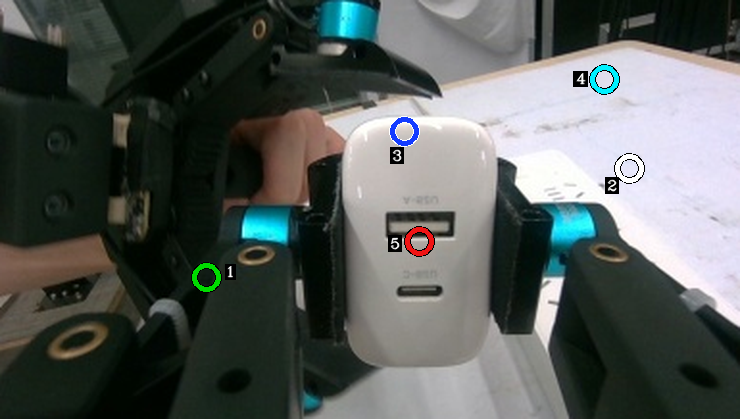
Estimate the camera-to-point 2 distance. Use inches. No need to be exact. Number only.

13

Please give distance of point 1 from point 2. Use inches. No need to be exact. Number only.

14

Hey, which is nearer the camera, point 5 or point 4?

point 5

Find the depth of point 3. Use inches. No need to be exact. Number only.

4

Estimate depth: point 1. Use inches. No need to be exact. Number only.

3

